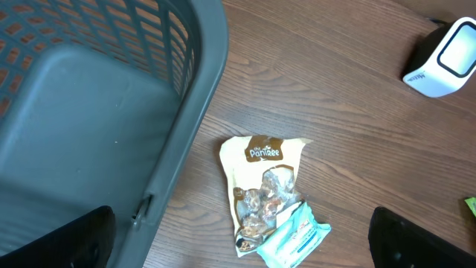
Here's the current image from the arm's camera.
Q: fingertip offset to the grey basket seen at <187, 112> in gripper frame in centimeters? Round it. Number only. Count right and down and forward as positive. (-3, -2, 7)
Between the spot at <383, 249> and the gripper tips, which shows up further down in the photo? the spot at <383, 249>
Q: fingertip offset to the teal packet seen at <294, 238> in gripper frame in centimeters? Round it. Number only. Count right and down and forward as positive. (9, 27, 22)
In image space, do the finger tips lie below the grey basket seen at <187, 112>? yes
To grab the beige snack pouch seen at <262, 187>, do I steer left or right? right
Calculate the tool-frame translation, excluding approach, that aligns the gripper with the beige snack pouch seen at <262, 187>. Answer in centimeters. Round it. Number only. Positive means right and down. (4, 19)
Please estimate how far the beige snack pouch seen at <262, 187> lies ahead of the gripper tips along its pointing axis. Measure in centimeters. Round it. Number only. 26
